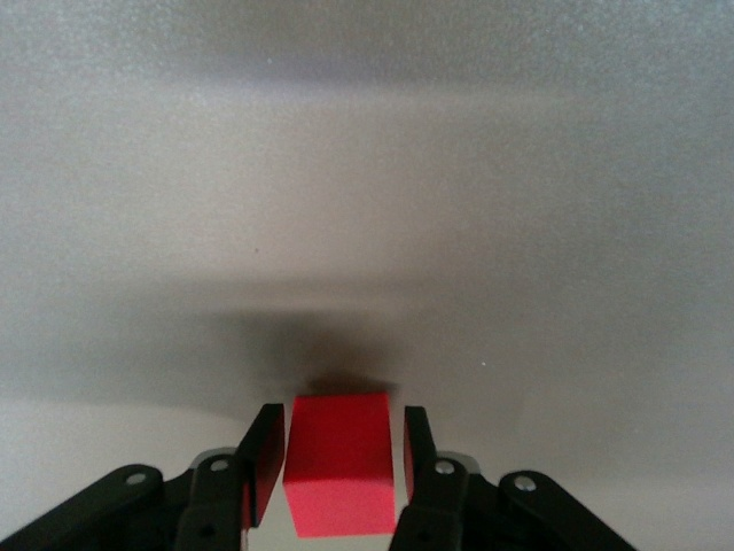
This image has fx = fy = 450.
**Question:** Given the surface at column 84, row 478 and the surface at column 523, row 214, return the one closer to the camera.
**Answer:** The surface at column 523, row 214.

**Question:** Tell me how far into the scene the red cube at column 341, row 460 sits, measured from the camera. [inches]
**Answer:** 5.5 in.

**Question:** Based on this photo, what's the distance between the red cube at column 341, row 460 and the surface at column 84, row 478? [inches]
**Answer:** 4.8 in.

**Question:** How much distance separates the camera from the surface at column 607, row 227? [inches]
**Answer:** 4.9 in.

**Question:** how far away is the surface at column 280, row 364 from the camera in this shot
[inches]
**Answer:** 5.9 in.

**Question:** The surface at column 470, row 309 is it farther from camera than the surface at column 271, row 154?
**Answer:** Yes.

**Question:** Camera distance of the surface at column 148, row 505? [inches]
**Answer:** 4.1 in.

